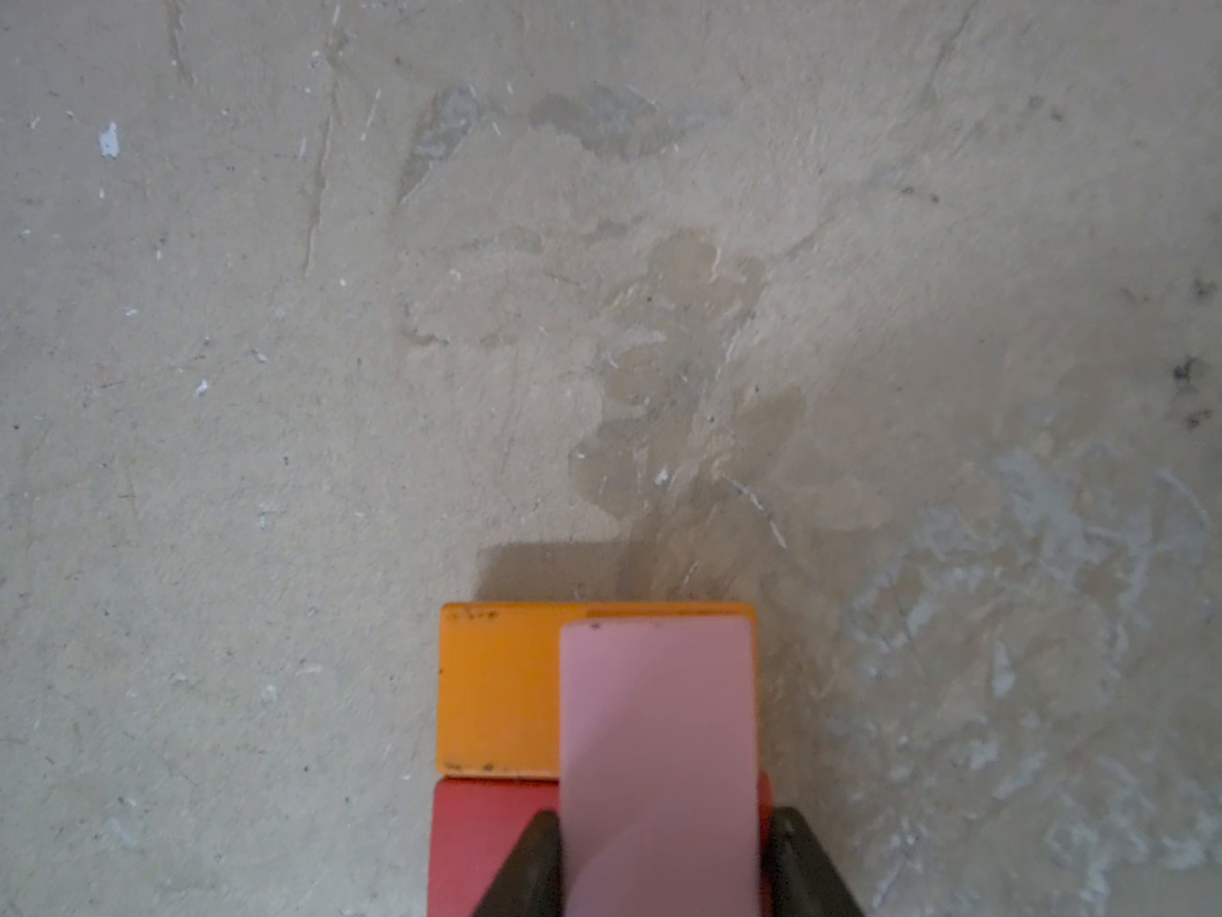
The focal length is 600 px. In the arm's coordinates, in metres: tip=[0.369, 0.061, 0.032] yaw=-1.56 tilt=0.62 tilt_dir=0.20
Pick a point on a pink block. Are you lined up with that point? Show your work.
Pink block: pixel (660, 678)
Where the gripper would land, going straight down: (654, 848)
Gap right in the picture ~ 0.002 m
Gap up in the picture ~ 0.026 m
Picture right, in the arm's axes = (cos(yaw), sin(yaw)) = (cos(-1.56), sin(-1.56)) = (0.011, -1.000)
Picture up, in the arm's axes = (-sin(yaw), cos(yaw)) = (1.000, 0.011)
Move = gap right * picture right + gap up * picture up = 0.002 * (0.011, -1.000) + 0.026 * (1.000, 0.011) = (0.026, -0.002) m
New position = tip + move = (0.369, 0.061) + (0.026, -0.002) = (0.395, 0.059) m
Length of the move = sqrt(0.026**2 + (-0.002)**2) = 0.026 m
Lined up (within 0.02 m)? 0.026 >= 0.02, so no
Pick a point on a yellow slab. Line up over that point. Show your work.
Yellow slab: pixel (495, 637)
Where the gripper would land, going straight down: (654, 848)
Gap right in the picture ~ -0.030 m
Gap up in the picture ~ 0.029 m
Picture right, in the arm's axes = (cos(yaw), sin(yaw)) = (cos(-1.56), sin(-1.56)) = (0.011, -1.000)
Picture up, in the arm's axes = (-sin(yaw), cos(yaw)) = (1.000, 0.011)
Move = gap right * picture right + gap up * picture up = -0.030 * (0.011, -1.000) + 0.029 * (1.000, 0.011) = (0.029, 0.030) m
New position = tip + move = (0.369, 0.061) + (0.029, 0.030) = (0.398, 0.091) m
Length of the move = sqrt(0.029**2 + 0.030**2) = 0.042 m
Lined up before moving (within 0.02 m)? 0.042 >= 0.02, so no
